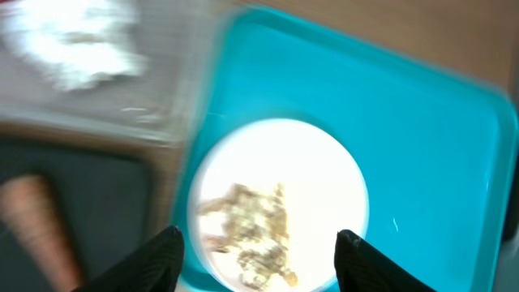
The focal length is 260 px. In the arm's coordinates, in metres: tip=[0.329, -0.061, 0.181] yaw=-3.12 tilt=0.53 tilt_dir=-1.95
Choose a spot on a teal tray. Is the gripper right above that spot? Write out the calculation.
Teal tray: pixel (422, 124)
Where the gripper would land: (219, 183)
Error right in the image ~ 0.255 m
Error up in the image ~ 0.070 m
Image right, in the arm's axes = (cos(yaw), sin(yaw)) = (cos(-3.12), sin(-3.12)) = (-1.000, -0.022)
Image up, in the arm's axes = (-sin(yaw), cos(yaw)) = (0.022, -1.000)
Move = error right * image right + error up * image up = 0.255 * (-1.000, -0.022) + 0.070 * (0.022, -1.000) = (-0.253, -0.076) m
Target = tip + move = (0.329, -0.061) + (-0.253, -0.076) = (0.076, -0.137) m
Distance to move = sqrt((-0.253)**2 + (-0.076)**2) = 0.264 m
Lined up (within 0.02 m)? 0.264 >= 0.02, so no
